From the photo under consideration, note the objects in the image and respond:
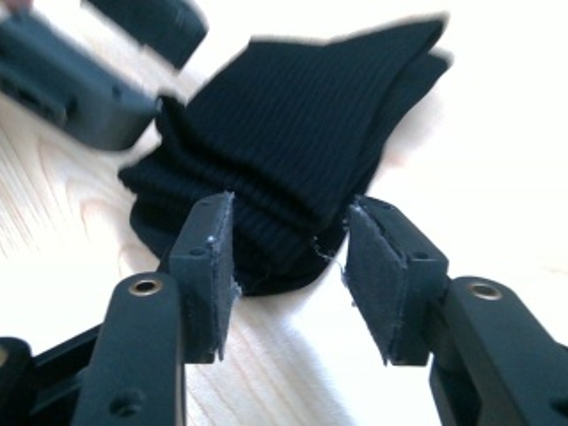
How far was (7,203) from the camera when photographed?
15.6 centimetres

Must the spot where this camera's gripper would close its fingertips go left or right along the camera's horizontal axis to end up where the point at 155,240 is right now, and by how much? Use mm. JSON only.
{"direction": "left", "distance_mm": 46}

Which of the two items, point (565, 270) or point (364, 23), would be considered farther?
point (364, 23)

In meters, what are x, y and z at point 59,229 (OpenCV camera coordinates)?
(-0.091, 0.007, 0.151)

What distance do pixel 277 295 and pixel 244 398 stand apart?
37 millimetres

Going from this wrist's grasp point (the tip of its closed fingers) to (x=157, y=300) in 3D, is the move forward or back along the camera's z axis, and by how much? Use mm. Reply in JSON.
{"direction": "back", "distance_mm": 52}

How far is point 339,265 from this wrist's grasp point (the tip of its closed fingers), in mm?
40

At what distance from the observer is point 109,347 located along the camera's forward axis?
0.168ft

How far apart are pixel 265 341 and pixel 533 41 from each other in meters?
0.239

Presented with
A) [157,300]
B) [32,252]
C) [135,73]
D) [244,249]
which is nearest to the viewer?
[157,300]

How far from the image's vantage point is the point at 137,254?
0.481 feet

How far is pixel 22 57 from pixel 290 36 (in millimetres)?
165

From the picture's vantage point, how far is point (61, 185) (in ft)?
0.533

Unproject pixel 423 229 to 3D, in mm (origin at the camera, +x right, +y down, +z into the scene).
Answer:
(57, 7, 162)

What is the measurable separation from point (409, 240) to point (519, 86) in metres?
0.190

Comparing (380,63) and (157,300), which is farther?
(380,63)

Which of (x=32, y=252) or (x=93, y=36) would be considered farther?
(x=93, y=36)

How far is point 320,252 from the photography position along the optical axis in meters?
0.138

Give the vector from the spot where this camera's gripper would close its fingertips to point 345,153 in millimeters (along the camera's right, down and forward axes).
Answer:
(18, -26, 15)

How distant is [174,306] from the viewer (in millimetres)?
60

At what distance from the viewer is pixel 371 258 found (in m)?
0.080

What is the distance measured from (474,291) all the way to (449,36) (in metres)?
0.220

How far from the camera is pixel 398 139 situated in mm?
189

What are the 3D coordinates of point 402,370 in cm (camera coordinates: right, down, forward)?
(3.9, 5.2, 13.1)

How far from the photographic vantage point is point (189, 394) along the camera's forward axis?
0.122 meters

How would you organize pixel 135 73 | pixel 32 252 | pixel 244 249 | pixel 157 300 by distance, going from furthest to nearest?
pixel 135 73 → pixel 32 252 → pixel 244 249 → pixel 157 300

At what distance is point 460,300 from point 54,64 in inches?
4.19
